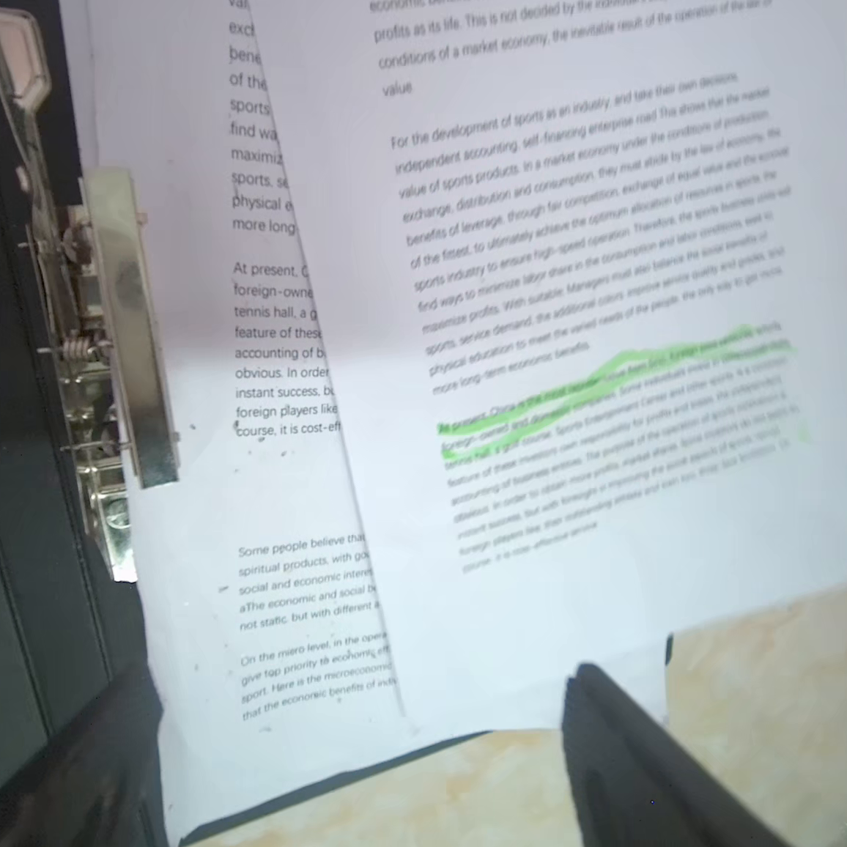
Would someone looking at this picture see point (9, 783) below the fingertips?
Yes.
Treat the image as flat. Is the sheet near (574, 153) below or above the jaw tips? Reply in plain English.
In the image, the sheet near (574, 153) is above the jaw tips.
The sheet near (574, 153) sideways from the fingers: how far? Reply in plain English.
Probably 7.3 centimetres to the right.
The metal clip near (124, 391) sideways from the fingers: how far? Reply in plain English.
Probably 5.4 centimetres to the left.
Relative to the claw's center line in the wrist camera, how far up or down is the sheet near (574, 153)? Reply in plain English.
I'd say 8.6 centimetres up.
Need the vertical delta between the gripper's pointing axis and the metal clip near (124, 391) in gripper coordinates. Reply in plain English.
Moving 3.9 centimetres up aligns it.
